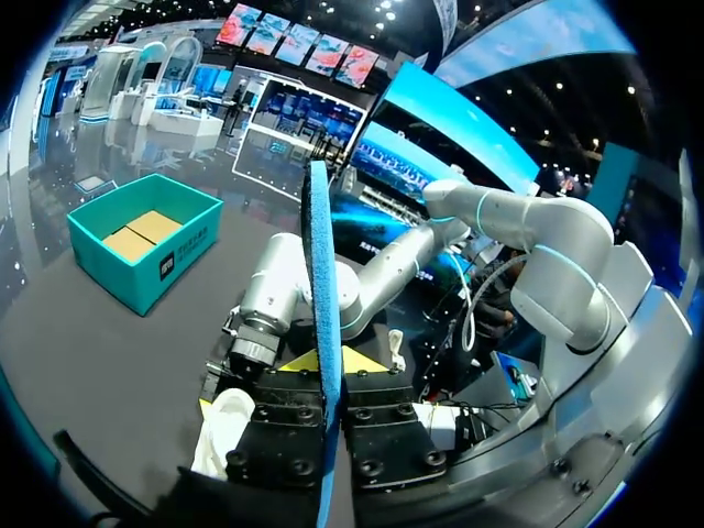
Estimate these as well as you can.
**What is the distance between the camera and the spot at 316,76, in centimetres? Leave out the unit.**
441.4

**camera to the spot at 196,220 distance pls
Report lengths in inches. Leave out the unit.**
18.5

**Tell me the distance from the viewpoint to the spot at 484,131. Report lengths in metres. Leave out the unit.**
1.682

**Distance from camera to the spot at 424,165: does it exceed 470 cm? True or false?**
false

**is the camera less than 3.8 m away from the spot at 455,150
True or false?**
true

